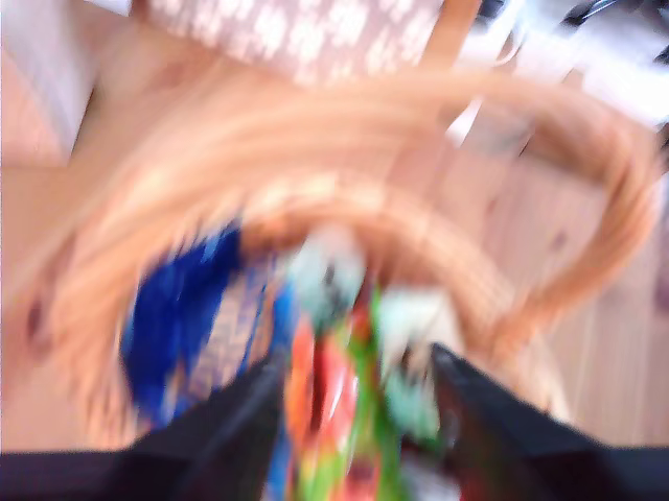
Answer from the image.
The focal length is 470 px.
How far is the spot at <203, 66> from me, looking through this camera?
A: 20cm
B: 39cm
B
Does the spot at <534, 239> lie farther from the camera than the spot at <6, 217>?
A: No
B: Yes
B
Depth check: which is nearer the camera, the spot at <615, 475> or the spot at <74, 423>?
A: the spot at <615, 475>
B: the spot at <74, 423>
A
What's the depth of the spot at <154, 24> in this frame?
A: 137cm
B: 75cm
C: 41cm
C
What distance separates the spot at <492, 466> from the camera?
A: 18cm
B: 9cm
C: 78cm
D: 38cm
B
